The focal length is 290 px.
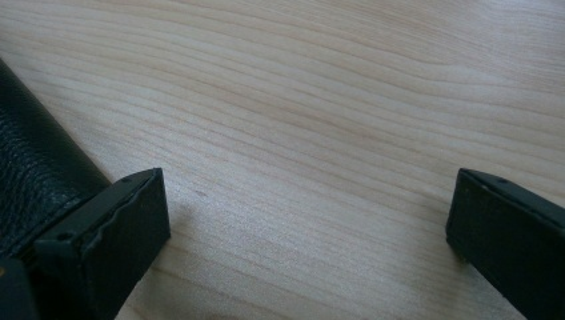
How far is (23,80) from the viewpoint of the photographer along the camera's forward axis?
0.411 ft

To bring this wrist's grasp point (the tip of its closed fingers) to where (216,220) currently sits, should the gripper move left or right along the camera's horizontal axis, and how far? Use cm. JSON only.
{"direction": "left", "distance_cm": 3.1}

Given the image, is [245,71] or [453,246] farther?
[245,71]

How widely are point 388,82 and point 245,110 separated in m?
0.062

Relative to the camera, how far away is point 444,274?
0.293 feet

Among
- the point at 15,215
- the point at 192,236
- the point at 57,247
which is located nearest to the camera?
the point at 57,247

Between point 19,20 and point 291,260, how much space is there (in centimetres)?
17.4

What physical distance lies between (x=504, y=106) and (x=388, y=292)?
0.092 meters

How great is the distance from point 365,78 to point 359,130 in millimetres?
27

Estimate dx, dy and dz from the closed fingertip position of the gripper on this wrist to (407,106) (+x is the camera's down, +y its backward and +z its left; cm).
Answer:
(-2.9, -0.6, -4.2)

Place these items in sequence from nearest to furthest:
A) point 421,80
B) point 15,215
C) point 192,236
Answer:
point 15,215 < point 192,236 < point 421,80

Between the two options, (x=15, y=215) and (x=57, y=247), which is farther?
(x=15, y=215)

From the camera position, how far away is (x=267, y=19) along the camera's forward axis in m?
0.143

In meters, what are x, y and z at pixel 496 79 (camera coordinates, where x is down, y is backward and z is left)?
(-0.035, -0.125, -0.093)

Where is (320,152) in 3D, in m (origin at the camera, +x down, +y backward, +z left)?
(-0.003, -0.109, -0.014)

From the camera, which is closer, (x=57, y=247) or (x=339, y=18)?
(x=57, y=247)

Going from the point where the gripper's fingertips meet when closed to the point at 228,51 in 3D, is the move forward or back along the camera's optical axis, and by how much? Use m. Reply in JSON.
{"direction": "forward", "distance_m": 0.021}

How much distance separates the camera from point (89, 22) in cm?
14.2

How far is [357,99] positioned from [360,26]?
0.149 ft

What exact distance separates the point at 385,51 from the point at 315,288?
106 mm

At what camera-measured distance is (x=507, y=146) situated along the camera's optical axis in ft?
0.360

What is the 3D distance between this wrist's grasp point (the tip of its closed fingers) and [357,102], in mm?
38

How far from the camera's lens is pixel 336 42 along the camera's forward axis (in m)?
0.135

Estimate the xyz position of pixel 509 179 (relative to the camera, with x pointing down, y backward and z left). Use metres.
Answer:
(0.007, -0.104, -0.082)

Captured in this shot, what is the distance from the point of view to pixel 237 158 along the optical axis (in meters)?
0.108

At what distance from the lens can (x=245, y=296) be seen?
0.087 metres

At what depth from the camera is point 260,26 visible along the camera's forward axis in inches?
5.53
